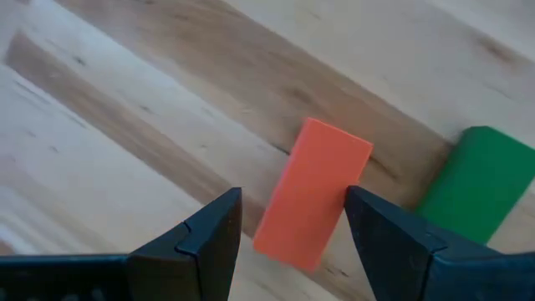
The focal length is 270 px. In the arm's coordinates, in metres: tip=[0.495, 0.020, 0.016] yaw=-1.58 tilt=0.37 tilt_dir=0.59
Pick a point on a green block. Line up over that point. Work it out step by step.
Green block: at (478, 187)
Where the gripper would land: (299, 194)
Error right in the picture: about 0.070 m
Error up in the picture: about 0.005 m
Picture right, in the arm's axes = (cos(yaw), sin(yaw)) = (cos(-1.58), sin(-1.58)) = (-0.009, -1.000)
Picture up, in the arm's axes = (-sin(yaw), cos(yaw)) = (1.000, -0.009)
Move = error right * picture right + error up * picture up = 0.070 * (-0.009, -1.000) + 0.005 * (1.000, -0.009) = (0.004, -0.070) m
Goal = tip + move = (0.495, 0.020) + (0.004, -0.070) = (0.499, -0.050) m
Length of the move = sqrt(0.004^2 + (-0.070)^2) = 0.070 m
Lined up already (within 0.02 m)? 0.070 >= 0.02, so no
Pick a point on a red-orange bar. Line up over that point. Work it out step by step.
Red-orange bar: at (329, 155)
Where the gripper would land: (299, 194)
Error right in the picture: about 0.012 m
Error up in the picture: about 0.017 m
Picture right, in the arm's axes = (cos(yaw), sin(yaw)) = (cos(-1.58), sin(-1.58)) = (-0.009, -1.000)
Picture up, in the arm's axes = (-sin(yaw), cos(yaw)) = (1.000, -0.009)
Move = error right * picture right + error up * picture up = 0.012 * (-0.009, -1.000) + 0.017 * (1.000, -0.009) = (0.017, -0.012) m
Goal = tip + move = (0.495, 0.020) + (0.017, -0.012) = (0.512, 0.008) m
Length of the move = sqrt(0.017^2 + (-0.012)^2) = 0.021 m
Lined up already (within 0.02 m)? 0.021 >= 0.02, so no
